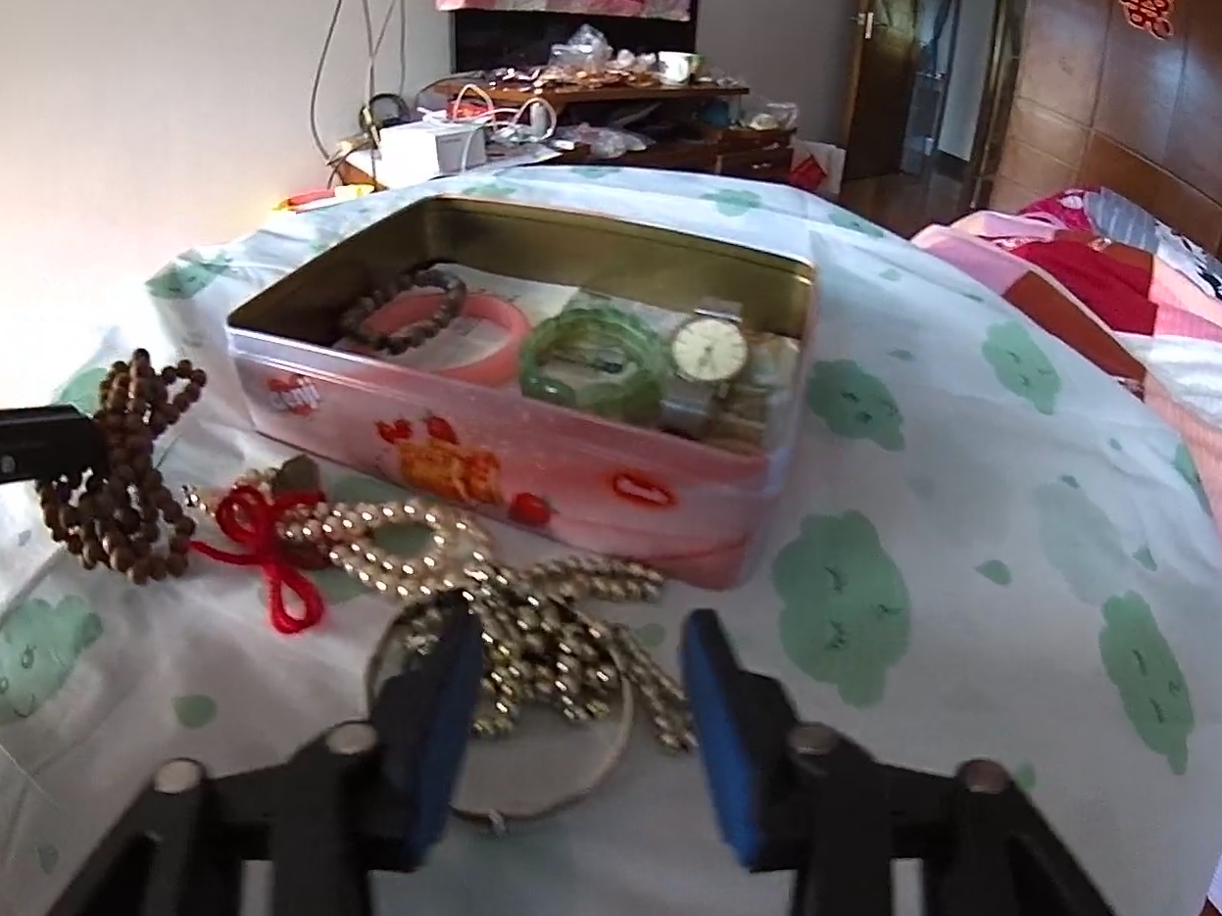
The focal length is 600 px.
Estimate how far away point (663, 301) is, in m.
0.276
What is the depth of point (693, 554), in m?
0.159
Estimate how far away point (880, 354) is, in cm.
25.8
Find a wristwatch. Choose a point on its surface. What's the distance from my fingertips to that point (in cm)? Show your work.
Where the fingertips would meet: at (579, 637), depth ≈ 12.9 cm
Wristwatch: at (709, 350), depth ≈ 22.0 cm
Ahead = object depth − fingertip depth = 22.0 − 12.9 = 9.1 cm
Right of the fingertips ≈ 5.0 cm
Down from the fingertips ≈ -8.2 cm
Straight-line distance = √(ahead² + right² + down²) = √(9.1² + 5.0² + (-8.2)²) = 13.2 cm
